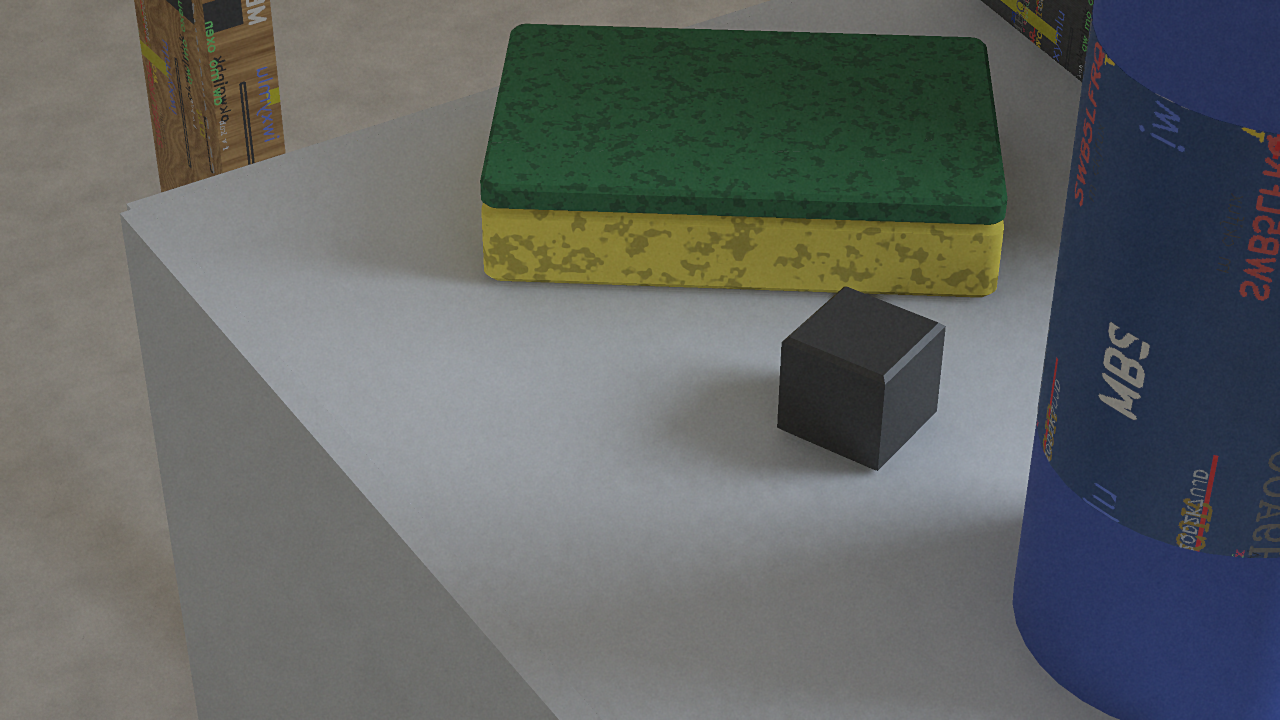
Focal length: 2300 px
Question: Not the pixel distance, the real one: how far is the sponge at (744, 161) from pixel (673, 424)? (Unit: meters) Leave out the unit.
Answer: 0.063

Question: Please tell me the depth of the sponge at (744, 161) as seen from the camera. (Unit: meters) Leave out the unit.
Answer: 0.476

Question: Pixel (205, 708) is how far from the camera? (Unit: meters) Leave out the unit.
Answer: 0.586

Question: Kindly provide the distance between pixel (508, 90) and the block at (860, 377). (Unit: meters) Leave out the unit.
Answer: 0.119

Question: please estimate depth for the block at (860, 377)
(Unit: meters) Leave out the unit.
Answer: 0.423

Question: If I'm looking through this camera, how far away is pixel (188, 689)? (Unit: meters) Leave out the unit.
Answer: 2.113

Question: depth of pixel (526, 207)
(Unit: meters) Leave out the unit.
Answer: 0.470

Question: nearer the camera? pixel (673, 424) or pixel (191, 449)
Answer: pixel (673, 424)

